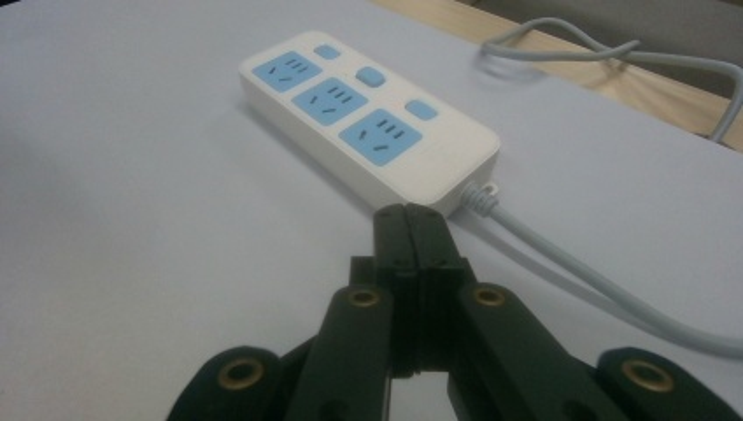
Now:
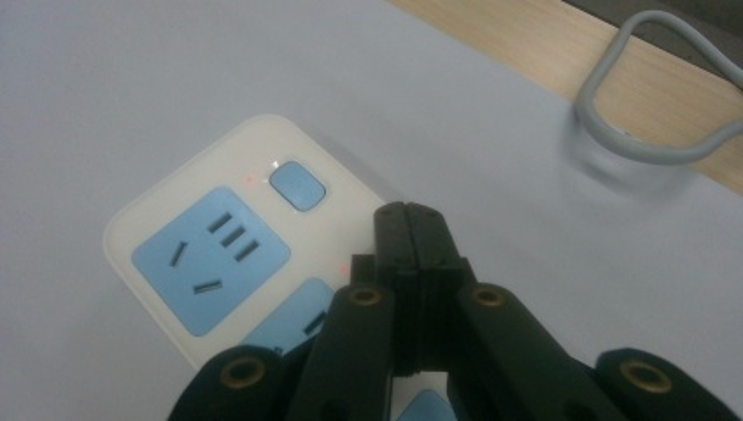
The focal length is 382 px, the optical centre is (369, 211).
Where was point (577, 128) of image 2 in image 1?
[483, 56]
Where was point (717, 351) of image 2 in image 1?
[547, 140]
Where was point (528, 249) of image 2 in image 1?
[448, 101]
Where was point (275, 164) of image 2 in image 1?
[318, 45]
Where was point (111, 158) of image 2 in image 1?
[230, 65]
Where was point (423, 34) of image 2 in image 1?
[399, 19]
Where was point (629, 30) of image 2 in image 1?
[531, 26]
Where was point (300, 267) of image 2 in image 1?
[327, 75]
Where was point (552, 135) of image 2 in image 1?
[468, 59]
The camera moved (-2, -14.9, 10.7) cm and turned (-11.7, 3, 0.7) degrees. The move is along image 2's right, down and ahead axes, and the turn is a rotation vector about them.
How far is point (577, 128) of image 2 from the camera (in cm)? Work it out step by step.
Same point in image 1: (483, 56)
Lens distortion: small
Without the rotation = (483, 56) rotated by (11.7, -3, -0.7) degrees = (471, -43)
Disparity in y = -43 - 128 = -171 px
Pixels from centre = -43 - 211 = -254 px
Depth = (focal length * move down - pixels from centre * move ahead) / disparity = (382 * (-14.9) - (-254) * 10.7) / (-171) = (-5691.8 - (-2717.8)) / (-171) = -2974 / (-171) = 17.4 cm
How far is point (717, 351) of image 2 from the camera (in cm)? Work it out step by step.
Same point in image 1: (547, 140)
Lens distortion: small
Without the rotation = (547, 140) rotated by (11.7, -3, -0.7) degrees = (532, 55)
Disparity in y = 55 - 351 = -296 px
Pixels from centre = 55 - 211 = -156 px
Depth = (focal length * move down - pixels from centre * move ahead) / disparity = (382 * (-14.9) - (-156) * 10.7) / (-296) = (-5691.8 - (-1669.2)) / (-296) = -4022.6 / (-296) = 13.6 cm
